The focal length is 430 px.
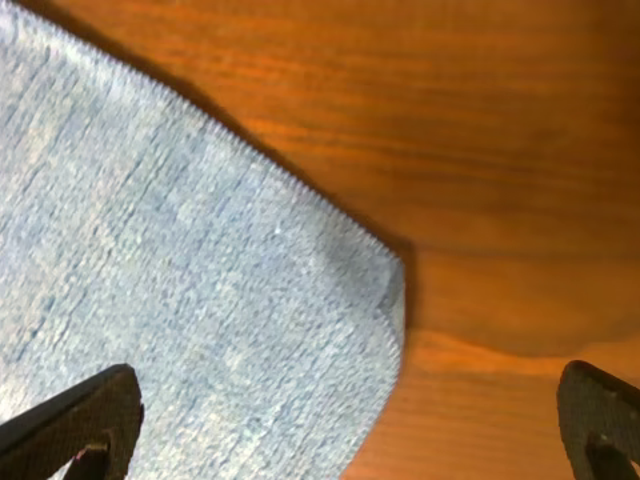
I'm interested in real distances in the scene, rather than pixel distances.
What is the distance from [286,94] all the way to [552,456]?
17.5 cm

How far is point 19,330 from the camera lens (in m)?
0.183

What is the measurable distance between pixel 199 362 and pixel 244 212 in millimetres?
62

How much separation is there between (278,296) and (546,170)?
114 mm

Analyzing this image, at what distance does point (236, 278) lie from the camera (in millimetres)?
172

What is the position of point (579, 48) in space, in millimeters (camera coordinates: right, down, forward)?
(99, -73, 158)

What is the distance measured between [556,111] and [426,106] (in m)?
0.050

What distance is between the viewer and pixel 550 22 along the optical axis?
159 mm

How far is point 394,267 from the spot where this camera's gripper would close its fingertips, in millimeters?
78

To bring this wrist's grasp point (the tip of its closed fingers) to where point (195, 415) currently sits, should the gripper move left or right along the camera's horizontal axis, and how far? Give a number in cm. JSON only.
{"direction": "left", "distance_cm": 5.5}

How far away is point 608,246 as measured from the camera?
15.8 centimetres

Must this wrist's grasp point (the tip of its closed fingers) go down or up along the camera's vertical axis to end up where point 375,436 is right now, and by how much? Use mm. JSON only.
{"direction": "down", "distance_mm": 43}

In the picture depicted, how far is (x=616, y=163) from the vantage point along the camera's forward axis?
0.157 m

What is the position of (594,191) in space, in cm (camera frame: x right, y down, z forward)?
(10.5, -1.9, 15.9)

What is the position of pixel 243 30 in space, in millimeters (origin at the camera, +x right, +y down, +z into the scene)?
(-30, -83, 171)

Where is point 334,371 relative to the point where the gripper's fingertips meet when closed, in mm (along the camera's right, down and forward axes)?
(1, 17, 74)

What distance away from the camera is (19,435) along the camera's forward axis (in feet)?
0.217

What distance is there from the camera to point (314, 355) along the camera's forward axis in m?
0.169

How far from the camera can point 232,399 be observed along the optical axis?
0.174 m

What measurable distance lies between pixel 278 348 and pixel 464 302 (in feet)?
0.246

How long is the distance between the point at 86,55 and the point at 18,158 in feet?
0.164

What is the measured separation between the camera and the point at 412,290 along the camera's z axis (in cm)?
16.6
